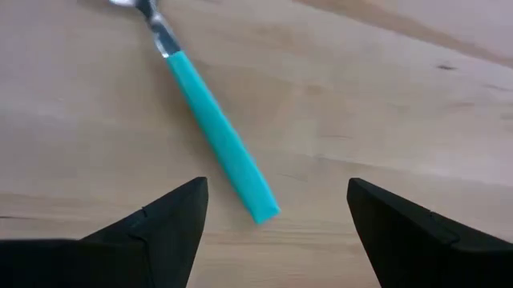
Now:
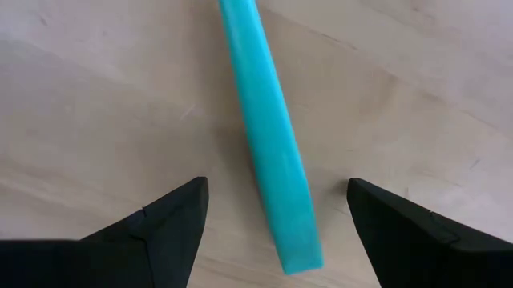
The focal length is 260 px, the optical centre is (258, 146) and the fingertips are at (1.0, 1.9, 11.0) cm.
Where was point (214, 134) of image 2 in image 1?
[183, 145]
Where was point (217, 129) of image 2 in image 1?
[184, 141]
